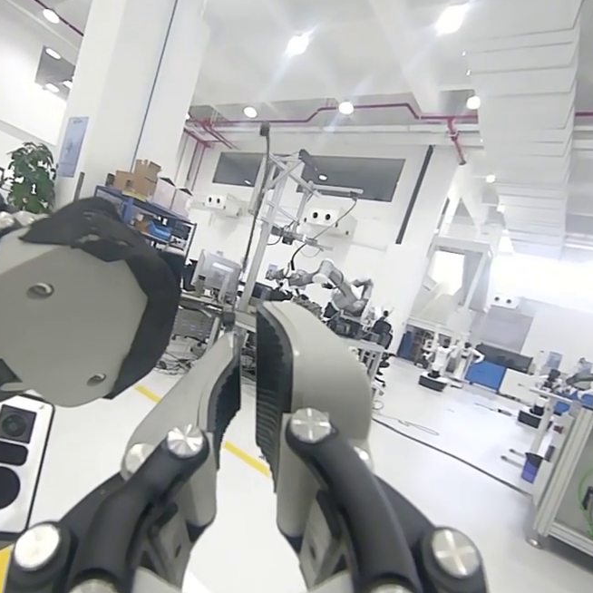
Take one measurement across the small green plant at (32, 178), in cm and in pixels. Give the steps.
True size: about 54.6 cm
Endpoints: (8, 178), (54, 178)
Apparent size = 54 - 8 = 46 px
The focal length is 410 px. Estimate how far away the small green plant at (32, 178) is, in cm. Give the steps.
Distance from the camera = focal length * true size / apparent size = 410 * 54.6 / 46 = 486.7 cm
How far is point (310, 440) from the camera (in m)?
0.081
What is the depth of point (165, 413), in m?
0.093
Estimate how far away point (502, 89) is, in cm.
458.5
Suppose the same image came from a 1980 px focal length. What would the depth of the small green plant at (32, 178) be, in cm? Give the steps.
Distance from the camera = focal length * true size / apparent size = 1980 * 54.6 / 46 = 2350.2 cm
